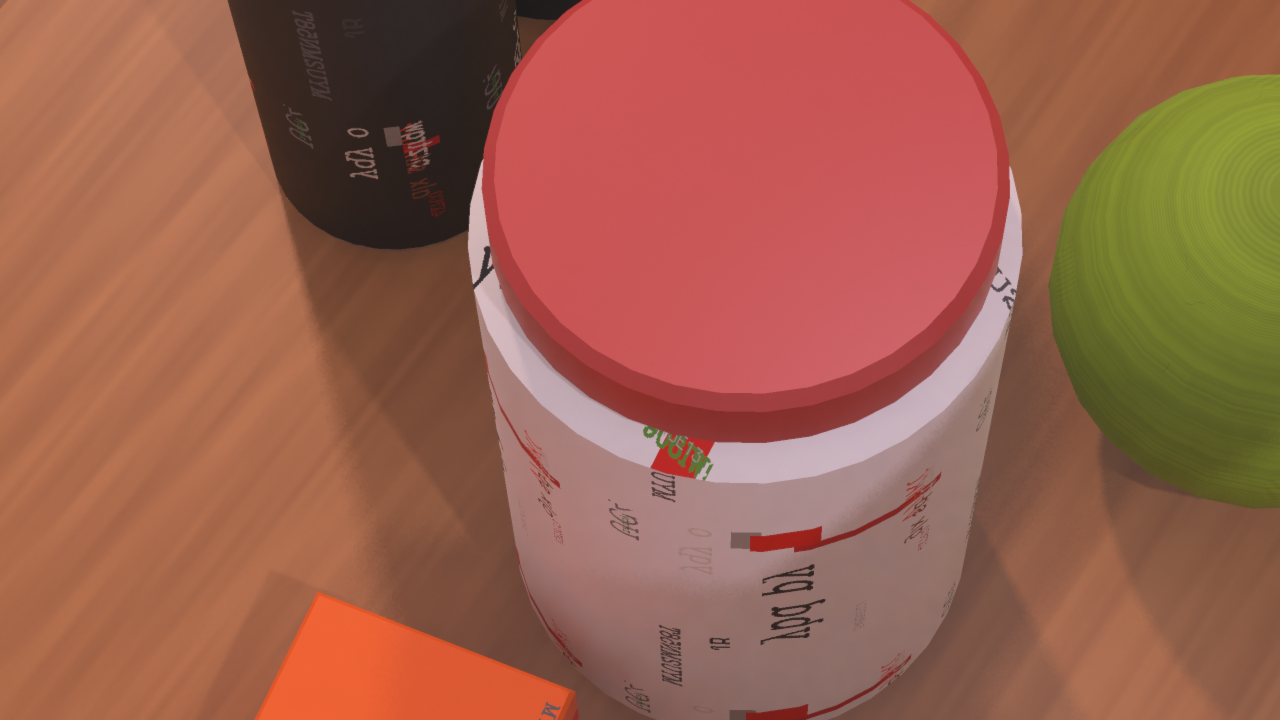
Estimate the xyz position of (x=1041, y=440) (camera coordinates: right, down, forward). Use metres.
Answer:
(0.078, 0.016, 0.582)

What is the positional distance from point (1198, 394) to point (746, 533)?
0.103 meters

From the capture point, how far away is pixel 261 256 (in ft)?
1.982

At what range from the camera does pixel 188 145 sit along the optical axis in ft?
2.021

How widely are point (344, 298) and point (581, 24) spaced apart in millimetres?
155

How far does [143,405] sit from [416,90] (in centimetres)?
9.3

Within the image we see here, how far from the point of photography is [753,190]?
0.445 metres

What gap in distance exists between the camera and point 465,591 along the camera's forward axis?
1.876 feet

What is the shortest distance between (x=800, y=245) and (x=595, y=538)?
7.1 centimetres

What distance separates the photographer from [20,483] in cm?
58.4

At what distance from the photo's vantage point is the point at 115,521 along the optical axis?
58.0cm

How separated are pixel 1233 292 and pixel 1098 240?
0.095 feet

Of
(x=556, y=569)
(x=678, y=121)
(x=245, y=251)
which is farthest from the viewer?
(x=245, y=251)

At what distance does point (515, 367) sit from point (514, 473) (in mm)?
52

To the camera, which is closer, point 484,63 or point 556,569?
point 556,569

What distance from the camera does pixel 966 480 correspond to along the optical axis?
0.498 m

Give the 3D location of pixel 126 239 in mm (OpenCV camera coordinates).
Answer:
(-104, -24, 607)

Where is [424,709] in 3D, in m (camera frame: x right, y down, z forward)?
(-0.037, 0.061, 0.519)

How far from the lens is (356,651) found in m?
0.524

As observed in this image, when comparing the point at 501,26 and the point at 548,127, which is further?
the point at 501,26

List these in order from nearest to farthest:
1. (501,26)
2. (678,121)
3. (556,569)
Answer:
(678,121) < (556,569) < (501,26)

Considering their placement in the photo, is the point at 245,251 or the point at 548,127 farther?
the point at 245,251

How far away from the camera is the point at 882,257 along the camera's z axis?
43.9 cm
